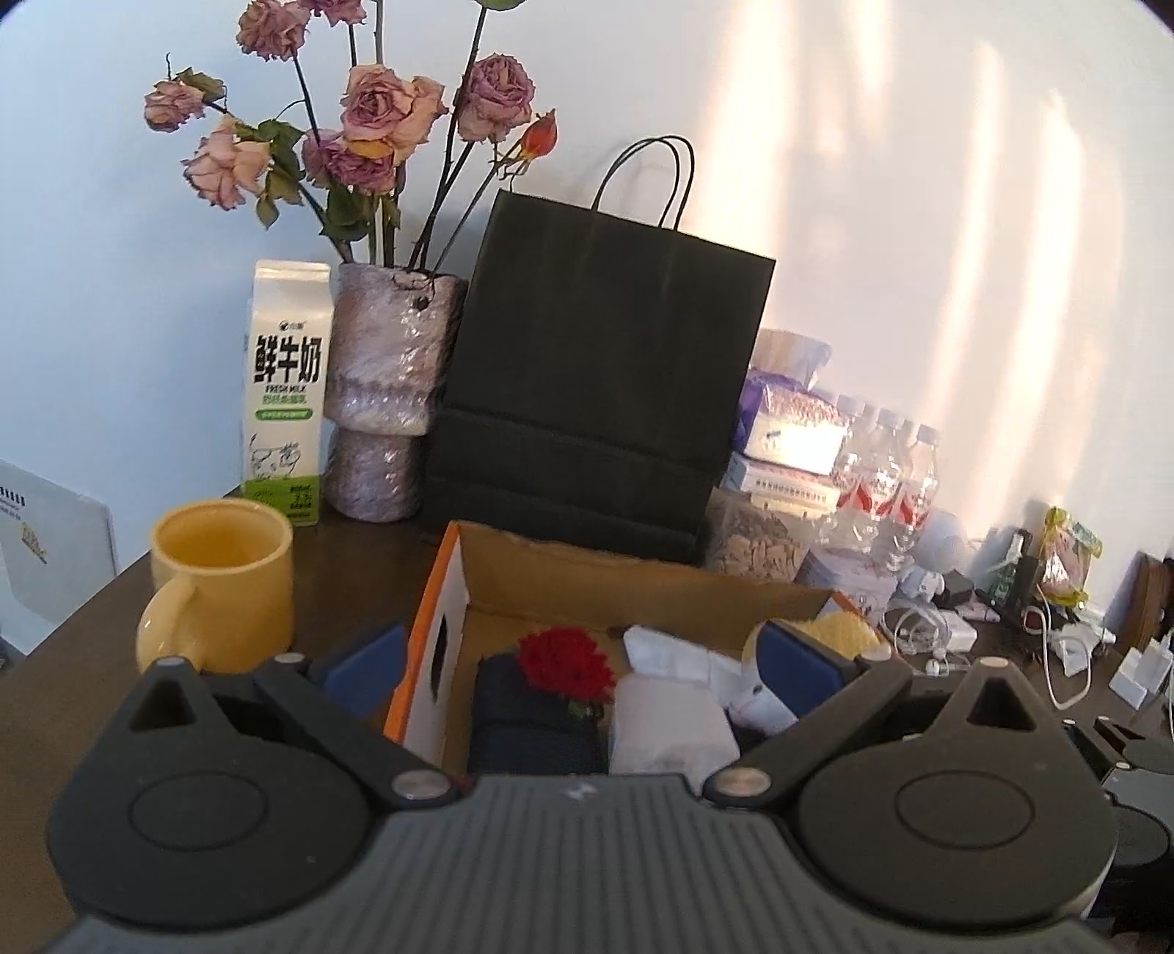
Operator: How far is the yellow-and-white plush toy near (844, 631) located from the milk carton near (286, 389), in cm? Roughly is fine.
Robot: 48
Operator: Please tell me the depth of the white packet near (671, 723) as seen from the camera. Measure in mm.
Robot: 264
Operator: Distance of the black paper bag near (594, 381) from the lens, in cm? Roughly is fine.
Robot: 47
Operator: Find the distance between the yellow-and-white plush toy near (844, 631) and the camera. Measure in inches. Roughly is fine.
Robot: 14
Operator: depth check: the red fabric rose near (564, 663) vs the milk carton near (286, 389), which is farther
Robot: milk carton
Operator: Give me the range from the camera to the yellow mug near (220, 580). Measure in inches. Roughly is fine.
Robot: 10
